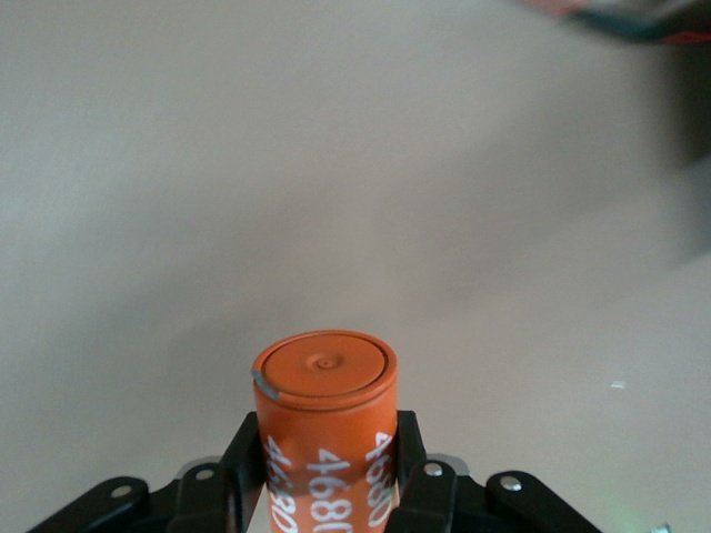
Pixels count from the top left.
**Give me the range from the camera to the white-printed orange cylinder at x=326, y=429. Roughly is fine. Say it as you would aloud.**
eleven centimetres

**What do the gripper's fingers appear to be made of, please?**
Black plastic or metal

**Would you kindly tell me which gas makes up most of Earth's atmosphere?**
Nitrogen

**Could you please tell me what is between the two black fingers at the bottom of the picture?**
An orange cylinder with white printing

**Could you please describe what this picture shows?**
A black gripper is holding an orange cylinder with white printing above a plain, pale grey surface, with a blurry dark and reddish object in the top right corner.

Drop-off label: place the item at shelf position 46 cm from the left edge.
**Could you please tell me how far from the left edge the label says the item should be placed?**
The label says it should be placed 46 cm from the left edge.

